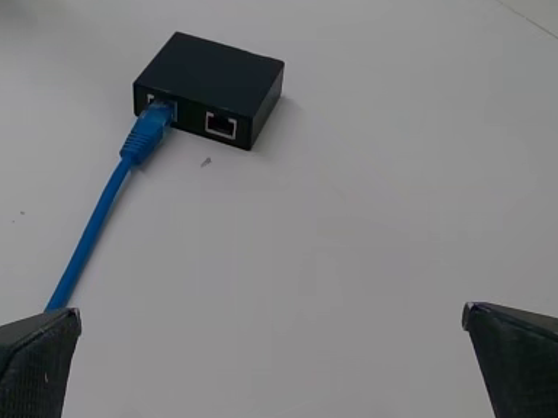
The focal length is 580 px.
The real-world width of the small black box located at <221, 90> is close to 5.7 centimetres.
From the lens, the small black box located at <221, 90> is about 24.0 centimetres away.
